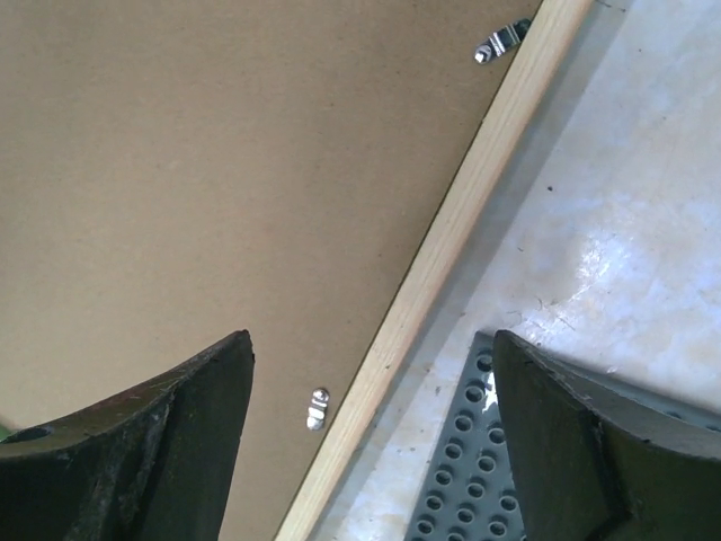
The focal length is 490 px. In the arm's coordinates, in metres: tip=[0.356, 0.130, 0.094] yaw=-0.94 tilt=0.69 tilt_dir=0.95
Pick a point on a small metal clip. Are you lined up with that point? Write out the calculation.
Small metal clip: pixel (320, 395)
Spot straight below the gripper: (411, 292)
Gap right in the image ≈ -0.047 m
Gap up in the image ≈ -0.059 m
Image right, in the arm's axes = (cos(yaw), sin(yaw)) = (cos(-0.94), sin(-0.94)) = (0.590, -0.808)
Image up, in the arm's axes = (-sin(yaw), cos(yaw)) = (0.808, 0.590)
Move = gap right × image right + gap up × image up = -0.047 × (0.590, -0.808) + (-0.059) × (0.808, 0.590) = (-0.075, 0.003) m
Target = tip + move = (0.356, 0.130) + (-0.075, 0.003) = (0.281, 0.133) m
Distance to move = √((-0.075)² + 0.003²) = 0.075 m
Lined up (within 0.02 m)? 0.075 ≥ 0.02, so no
